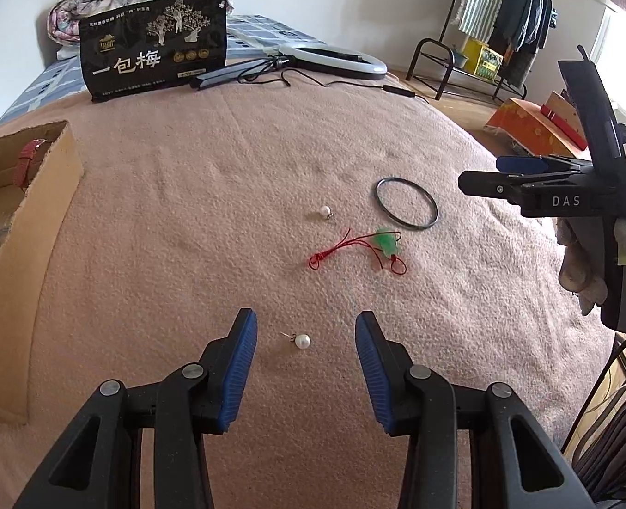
### I'd like to know the distance between the spot at pixel x=311, y=278 and the spot at pixel x=456, y=180. Measure in m.
0.246

### distance from the spot at pixel x=386, y=269 to the spot at pixel x=347, y=34, in m?
1.950

### What is the distance between the camera and the spot at pixel x=321, y=139, in m?
0.308

### What's the straight distance from the spot at pixel x=347, y=14 over to the spot at pixel x=321, y=139, in m?
1.758

### Distance of the spot at pixel x=347, y=34 from the lens, in m?
1.480

### is the spot at pixel x=347, y=14 closer than 0.6 meters to the camera
nope

### For this image, is the spot at pixel x=456, y=180 less than 0.6 meters away from the camera?
yep

